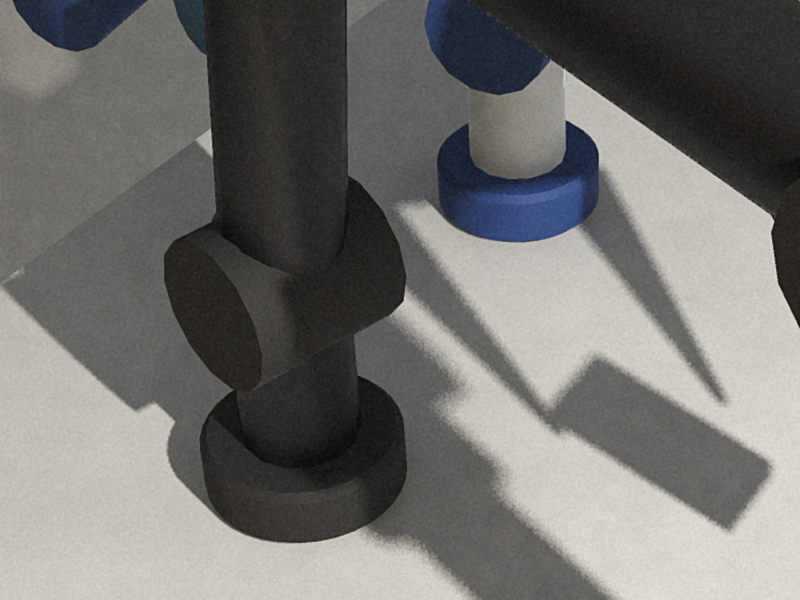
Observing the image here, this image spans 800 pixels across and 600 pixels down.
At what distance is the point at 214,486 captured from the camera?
3.585 feet

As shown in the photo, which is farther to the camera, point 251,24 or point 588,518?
point 588,518

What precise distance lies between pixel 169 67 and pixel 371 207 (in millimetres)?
2263

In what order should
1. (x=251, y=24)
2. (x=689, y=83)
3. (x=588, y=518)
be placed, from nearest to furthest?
(x=689, y=83) < (x=251, y=24) < (x=588, y=518)

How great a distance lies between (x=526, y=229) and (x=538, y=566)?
0.885ft

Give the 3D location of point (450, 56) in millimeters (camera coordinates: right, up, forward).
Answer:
(29, 140, 1224)

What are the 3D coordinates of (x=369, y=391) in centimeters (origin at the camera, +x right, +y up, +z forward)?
(-1.6, -4.9, 112.7)

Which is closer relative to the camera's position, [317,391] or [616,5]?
[616,5]

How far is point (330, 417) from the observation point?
1069 mm

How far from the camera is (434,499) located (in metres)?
1.109

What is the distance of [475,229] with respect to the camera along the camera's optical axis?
1282mm

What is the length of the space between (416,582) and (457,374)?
162 mm

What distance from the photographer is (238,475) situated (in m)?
1.081

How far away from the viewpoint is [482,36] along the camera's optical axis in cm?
120.5

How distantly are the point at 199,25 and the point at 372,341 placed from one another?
8.07 inches

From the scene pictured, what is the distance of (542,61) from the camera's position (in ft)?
3.923

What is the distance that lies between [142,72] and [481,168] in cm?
202.4

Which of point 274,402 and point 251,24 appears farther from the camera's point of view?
point 274,402

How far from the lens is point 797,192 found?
2.107 feet

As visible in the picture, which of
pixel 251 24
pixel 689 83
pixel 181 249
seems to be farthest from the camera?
pixel 181 249

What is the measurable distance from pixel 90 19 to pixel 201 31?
19.4cm

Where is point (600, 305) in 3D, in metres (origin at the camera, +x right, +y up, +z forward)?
(0.116, -0.003, 1.230)

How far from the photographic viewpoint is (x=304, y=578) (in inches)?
42.10
